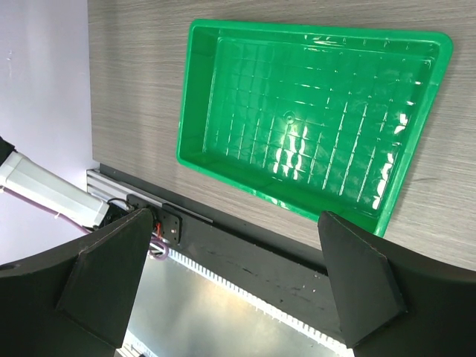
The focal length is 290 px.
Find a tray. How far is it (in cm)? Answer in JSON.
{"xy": [305, 117], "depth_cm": 44.8}
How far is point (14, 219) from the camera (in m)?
0.751
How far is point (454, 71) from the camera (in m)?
0.336
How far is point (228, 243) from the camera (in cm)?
58.5
